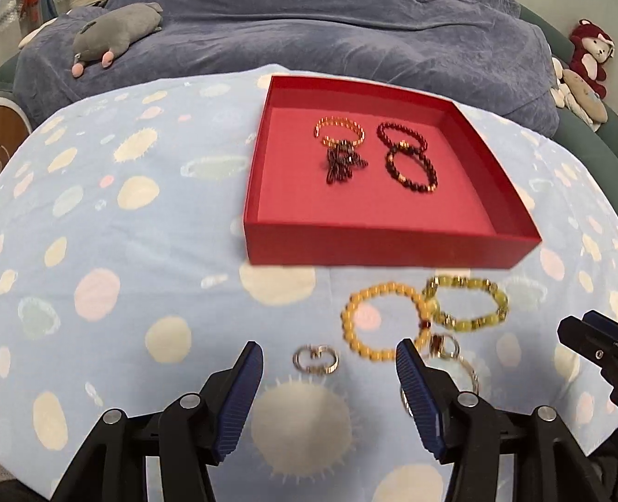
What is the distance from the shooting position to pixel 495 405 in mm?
156

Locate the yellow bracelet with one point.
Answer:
(385, 321)

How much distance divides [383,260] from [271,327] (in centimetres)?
9.3

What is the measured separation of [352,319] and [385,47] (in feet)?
3.068

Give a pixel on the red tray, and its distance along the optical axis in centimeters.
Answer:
[386, 251], 19.4 centimeters

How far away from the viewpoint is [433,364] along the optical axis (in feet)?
0.572

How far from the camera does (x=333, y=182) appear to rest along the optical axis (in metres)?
0.260

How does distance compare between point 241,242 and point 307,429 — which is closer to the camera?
point 307,429

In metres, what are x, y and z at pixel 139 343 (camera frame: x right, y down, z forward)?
(-0.119, 0.061, 0.164)

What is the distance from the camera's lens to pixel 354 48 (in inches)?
28.32

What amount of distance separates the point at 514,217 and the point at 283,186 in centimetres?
22.3

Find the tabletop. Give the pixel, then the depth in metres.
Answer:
[95,247], 0.202 metres

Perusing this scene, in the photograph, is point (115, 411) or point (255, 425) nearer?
point (115, 411)

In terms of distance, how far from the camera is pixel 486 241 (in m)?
0.186

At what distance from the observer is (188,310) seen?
0.182m

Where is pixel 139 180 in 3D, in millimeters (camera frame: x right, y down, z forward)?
(-173, -74, 248)

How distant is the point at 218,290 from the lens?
19.2 cm

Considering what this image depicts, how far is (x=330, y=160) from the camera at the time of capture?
269mm

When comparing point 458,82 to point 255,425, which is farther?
point 458,82

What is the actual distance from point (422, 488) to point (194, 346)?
17.7 cm
